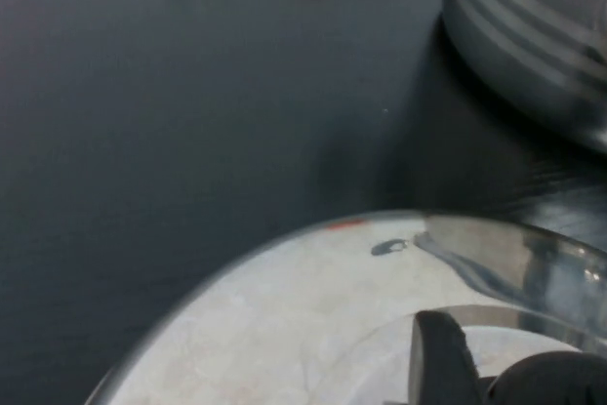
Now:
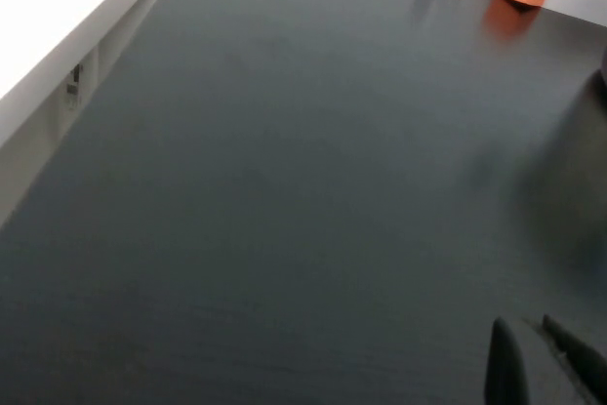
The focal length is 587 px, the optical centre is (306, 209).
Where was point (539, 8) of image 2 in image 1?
out of view
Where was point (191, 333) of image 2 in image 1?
out of view
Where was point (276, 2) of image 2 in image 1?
out of view
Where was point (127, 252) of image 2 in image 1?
out of view
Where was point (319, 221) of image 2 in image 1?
out of view
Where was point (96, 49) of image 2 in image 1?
out of view
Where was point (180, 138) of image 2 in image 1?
out of view
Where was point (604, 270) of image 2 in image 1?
out of view
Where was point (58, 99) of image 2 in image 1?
out of view
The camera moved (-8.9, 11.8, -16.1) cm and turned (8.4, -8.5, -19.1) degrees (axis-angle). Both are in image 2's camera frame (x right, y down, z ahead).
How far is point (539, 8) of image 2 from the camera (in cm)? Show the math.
Match in image 1: out of view, so can't triangulate
Estimated depth ≈ 58.1 cm
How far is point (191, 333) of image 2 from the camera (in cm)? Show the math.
Match in image 1: out of view, so can't triangulate
Estimated depth ≈ 20.3 cm
